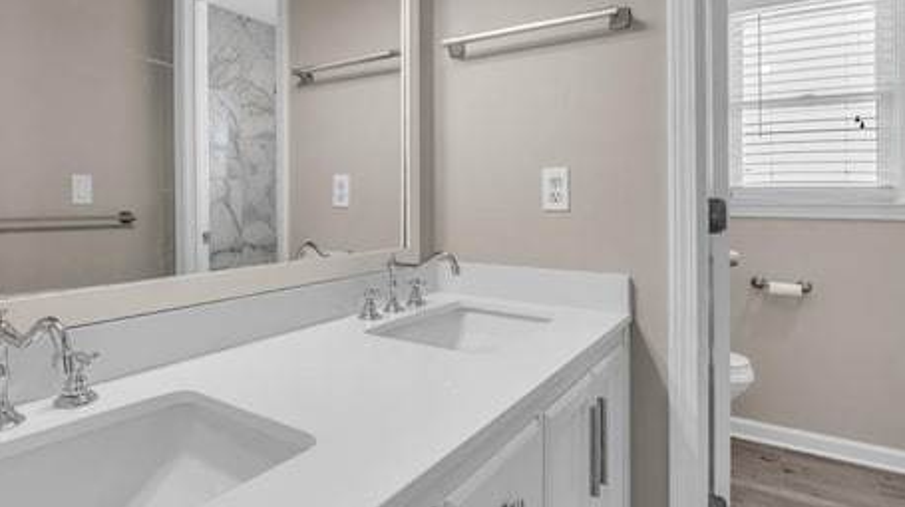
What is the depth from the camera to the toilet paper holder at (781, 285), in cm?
255.5
